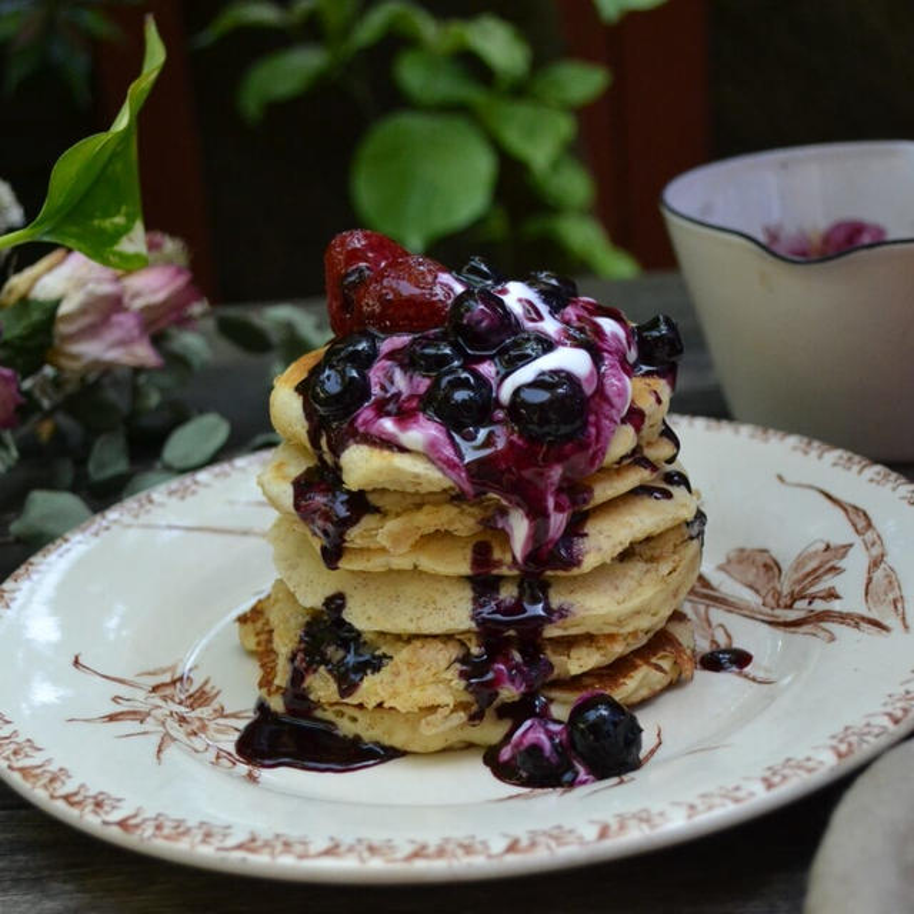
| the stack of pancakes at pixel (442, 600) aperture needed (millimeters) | 108 |
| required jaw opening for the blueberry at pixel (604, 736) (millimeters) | 16 |
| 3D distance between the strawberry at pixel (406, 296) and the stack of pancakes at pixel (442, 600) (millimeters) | 72 |
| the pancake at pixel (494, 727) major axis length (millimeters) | 98 |
